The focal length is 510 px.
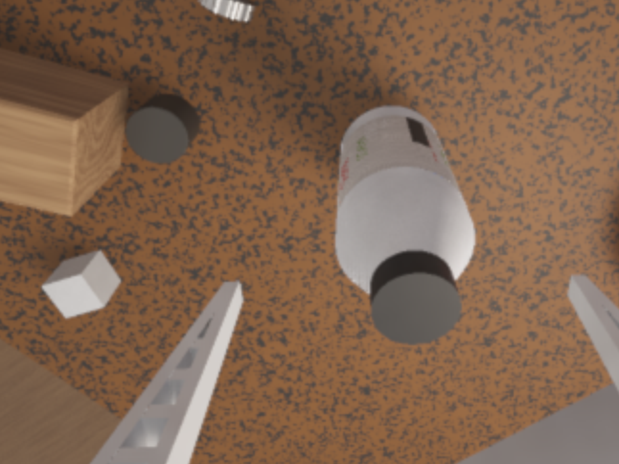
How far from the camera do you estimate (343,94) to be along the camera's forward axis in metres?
0.26

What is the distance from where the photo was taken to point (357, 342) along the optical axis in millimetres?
351

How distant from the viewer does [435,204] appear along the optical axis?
183mm

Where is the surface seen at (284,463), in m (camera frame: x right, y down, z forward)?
(-0.014, 0.175, 0.421)

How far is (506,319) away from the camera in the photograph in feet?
1.09

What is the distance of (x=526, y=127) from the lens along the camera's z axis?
10.29 inches

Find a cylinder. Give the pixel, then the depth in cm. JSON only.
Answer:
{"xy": [161, 129], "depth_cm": 25.6}

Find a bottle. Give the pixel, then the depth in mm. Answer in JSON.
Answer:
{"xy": [401, 225], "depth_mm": 179}

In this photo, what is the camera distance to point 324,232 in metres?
0.31

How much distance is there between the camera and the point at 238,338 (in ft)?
1.17

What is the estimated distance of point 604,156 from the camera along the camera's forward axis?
266mm
